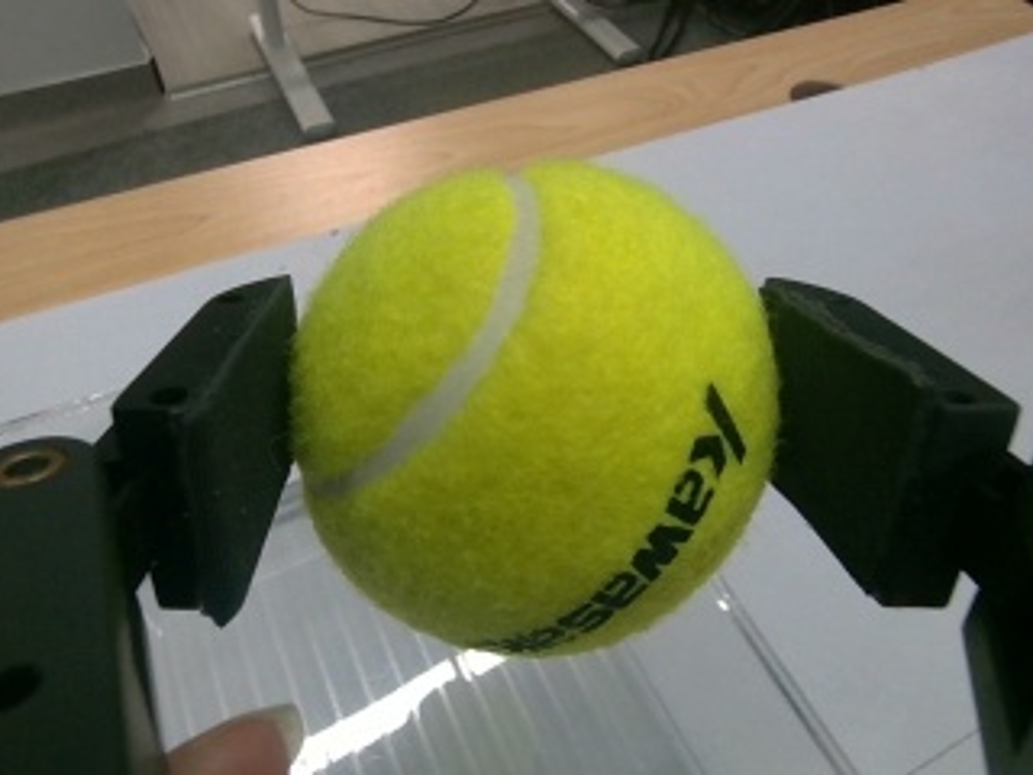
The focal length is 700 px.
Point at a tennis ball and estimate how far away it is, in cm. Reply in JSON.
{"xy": [534, 363], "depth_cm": 7.7}
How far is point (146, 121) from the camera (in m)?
1.526
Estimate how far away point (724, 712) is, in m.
0.209
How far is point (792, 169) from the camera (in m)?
0.387
